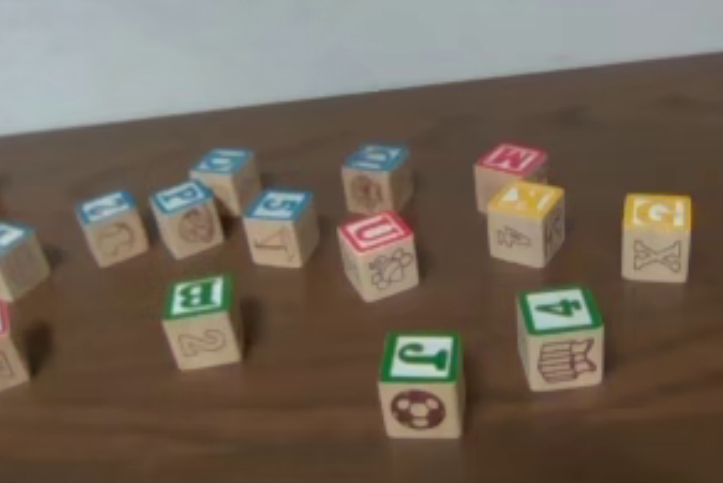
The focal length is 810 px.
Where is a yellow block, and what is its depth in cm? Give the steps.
Pixel: (657, 211)
Endpoints: (625, 213), (692, 213)
Span in pixels = 692 - 625 = 67 px
Real span ≈ 3.0 cm
Distance = focal length · real span / span in pixels = 810 · 3.0 / 67 = 36.3 cm
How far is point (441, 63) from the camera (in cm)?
61.4
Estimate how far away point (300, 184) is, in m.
0.51
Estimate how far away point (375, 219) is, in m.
0.40
